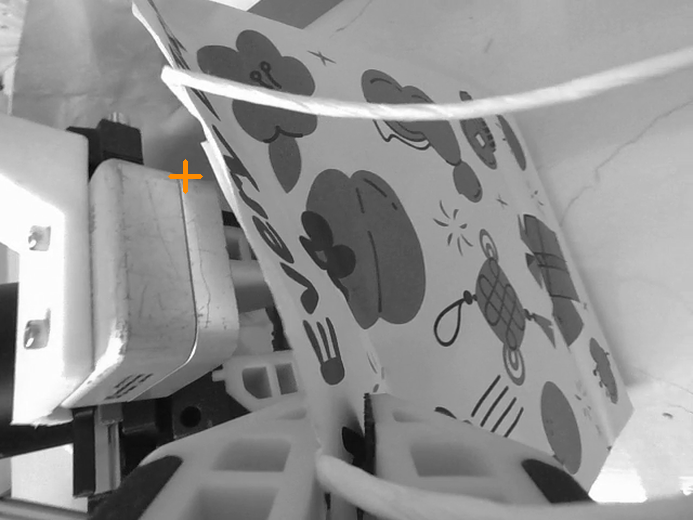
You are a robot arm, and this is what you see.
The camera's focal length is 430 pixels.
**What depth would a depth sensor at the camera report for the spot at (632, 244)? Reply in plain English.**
The camera is 0.272 meters from the spot at (632, 244).

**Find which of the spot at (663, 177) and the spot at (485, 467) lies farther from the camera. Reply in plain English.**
The spot at (663, 177) is the more distant one.

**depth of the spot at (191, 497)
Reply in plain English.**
About 0.055 meters from the camera.

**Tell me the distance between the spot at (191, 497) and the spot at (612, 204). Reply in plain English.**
Roughly 0.306 meters in a straight line.

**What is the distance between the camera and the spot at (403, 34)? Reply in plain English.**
Close to 0.361 meters.

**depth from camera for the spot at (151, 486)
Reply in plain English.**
The depth is 0.056 meters.

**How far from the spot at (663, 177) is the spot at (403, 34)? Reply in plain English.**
My estimate is 0.227 meters.

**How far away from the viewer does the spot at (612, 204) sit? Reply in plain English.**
Maybe 0.279 meters.

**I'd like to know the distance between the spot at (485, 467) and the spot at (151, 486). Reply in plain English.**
Close to 0.047 meters.

